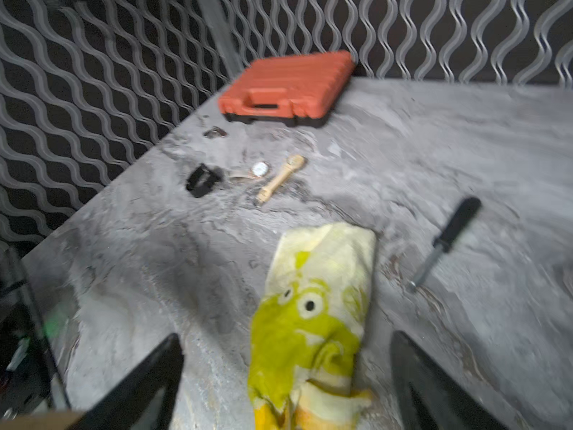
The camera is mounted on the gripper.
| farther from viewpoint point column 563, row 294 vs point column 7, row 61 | point column 7, row 61 |
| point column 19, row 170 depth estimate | 51 cm |
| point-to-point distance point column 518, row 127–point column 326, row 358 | 42 cm |
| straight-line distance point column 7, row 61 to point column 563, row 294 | 89 cm |
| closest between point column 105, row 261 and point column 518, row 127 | point column 518, row 127 |
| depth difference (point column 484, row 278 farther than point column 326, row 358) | 4 cm |
